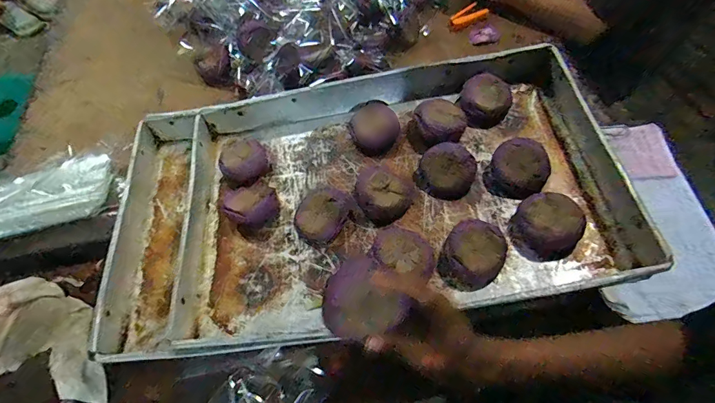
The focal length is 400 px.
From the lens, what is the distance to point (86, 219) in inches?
26.40

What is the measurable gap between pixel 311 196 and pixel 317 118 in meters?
0.182

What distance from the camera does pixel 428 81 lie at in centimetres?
69.6

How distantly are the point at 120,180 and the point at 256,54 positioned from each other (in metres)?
0.364

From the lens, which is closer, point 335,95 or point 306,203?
point 306,203

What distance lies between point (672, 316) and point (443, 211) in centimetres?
34.5

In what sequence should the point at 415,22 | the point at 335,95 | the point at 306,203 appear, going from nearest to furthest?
the point at 306,203
the point at 335,95
the point at 415,22

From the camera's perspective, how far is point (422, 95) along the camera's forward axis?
0.713 m

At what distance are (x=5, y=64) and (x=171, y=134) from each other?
1.864 m

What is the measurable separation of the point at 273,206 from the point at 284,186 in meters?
0.058

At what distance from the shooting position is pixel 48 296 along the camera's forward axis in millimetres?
582

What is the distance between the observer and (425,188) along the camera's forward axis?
0.622 metres

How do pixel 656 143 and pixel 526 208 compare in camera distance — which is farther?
pixel 656 143

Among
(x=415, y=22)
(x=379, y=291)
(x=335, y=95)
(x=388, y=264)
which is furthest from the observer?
(x=415, y=22)

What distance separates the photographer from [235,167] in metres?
0.655

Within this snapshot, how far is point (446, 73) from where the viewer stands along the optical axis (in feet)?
2.252

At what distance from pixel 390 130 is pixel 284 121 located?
0.662 feet

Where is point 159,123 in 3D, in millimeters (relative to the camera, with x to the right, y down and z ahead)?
(-347, -137, 699)

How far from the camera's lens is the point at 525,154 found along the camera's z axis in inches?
23.11

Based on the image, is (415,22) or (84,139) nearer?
(84,139)

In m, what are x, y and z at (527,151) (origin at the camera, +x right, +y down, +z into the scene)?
(0.250, -0.073, 0.587)

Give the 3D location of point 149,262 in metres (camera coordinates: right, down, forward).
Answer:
(-0.323, 0.095, 0.621)

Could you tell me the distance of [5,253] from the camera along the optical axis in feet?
2.114
